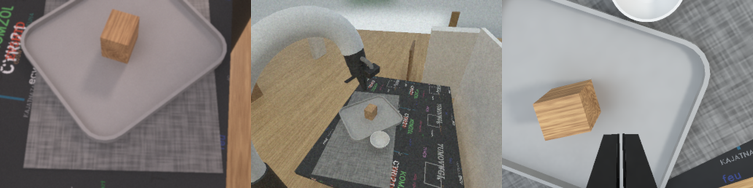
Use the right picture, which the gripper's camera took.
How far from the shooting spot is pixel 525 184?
447 mm

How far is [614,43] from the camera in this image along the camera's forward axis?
36.0 cm

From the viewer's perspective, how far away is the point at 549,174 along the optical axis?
433 mm

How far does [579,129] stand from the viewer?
0.33 meters

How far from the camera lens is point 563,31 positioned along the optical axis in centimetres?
36.2
